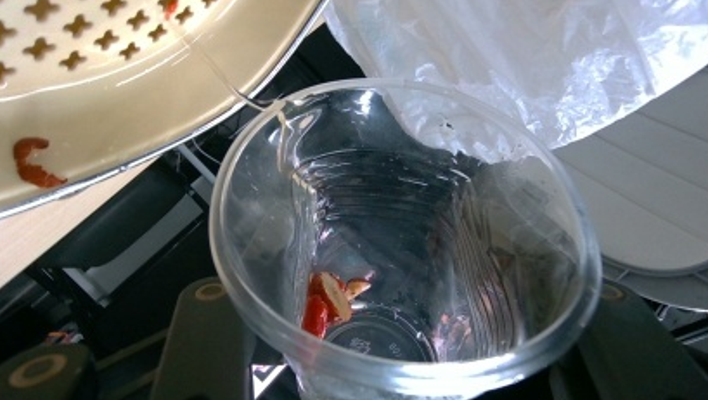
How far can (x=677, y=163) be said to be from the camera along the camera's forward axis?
357 millimetres

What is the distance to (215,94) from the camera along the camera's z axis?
0.15 meters

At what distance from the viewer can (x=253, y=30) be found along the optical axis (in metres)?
0.15

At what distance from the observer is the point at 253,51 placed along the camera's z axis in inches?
5.92

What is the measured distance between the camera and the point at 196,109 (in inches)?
5.69

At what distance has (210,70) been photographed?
0.15 meters

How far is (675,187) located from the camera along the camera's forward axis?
1.162ft

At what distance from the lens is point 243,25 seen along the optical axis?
0.15m
